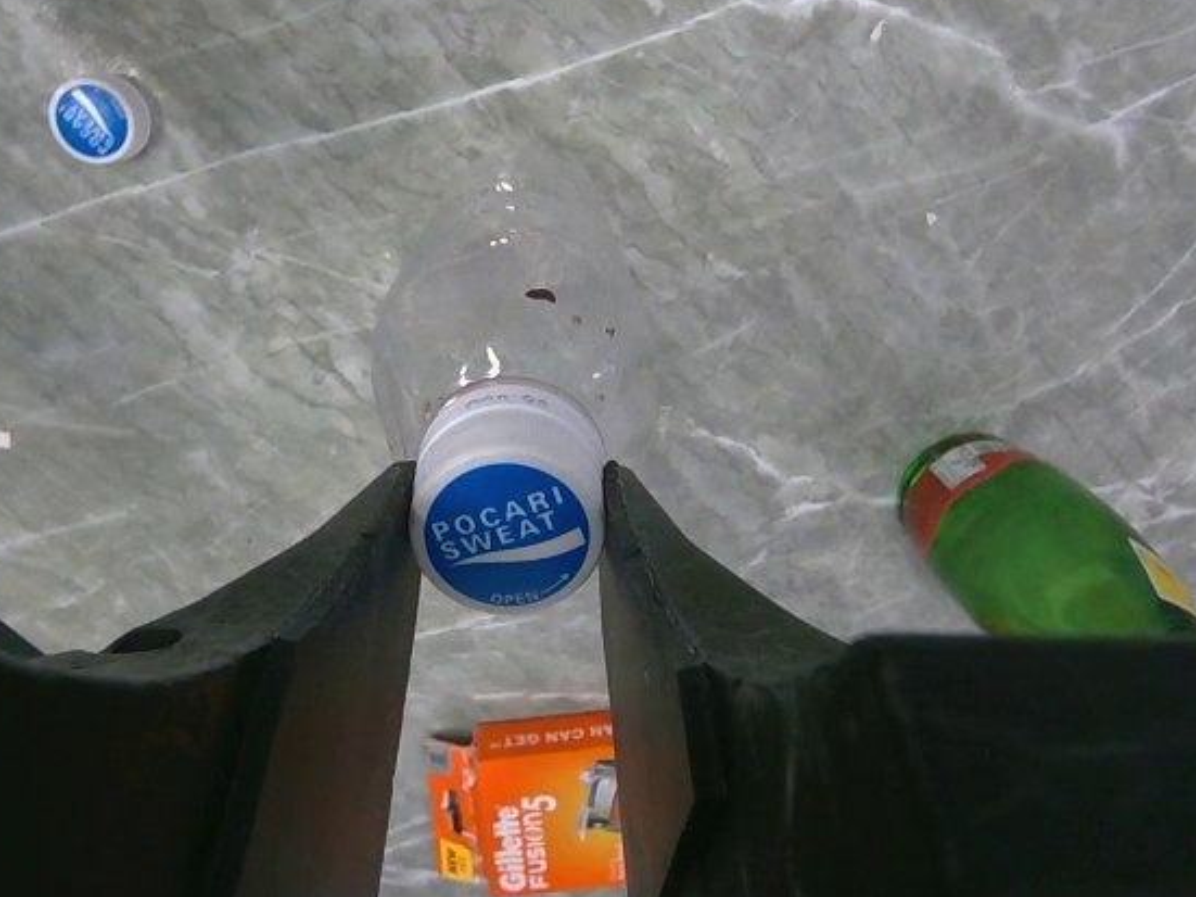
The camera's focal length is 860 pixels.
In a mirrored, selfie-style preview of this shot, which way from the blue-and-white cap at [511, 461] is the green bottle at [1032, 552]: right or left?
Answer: left
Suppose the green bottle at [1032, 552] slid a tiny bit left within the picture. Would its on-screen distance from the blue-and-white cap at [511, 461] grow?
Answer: no
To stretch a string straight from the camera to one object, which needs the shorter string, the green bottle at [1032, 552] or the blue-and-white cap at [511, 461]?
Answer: the blue-and-white cap
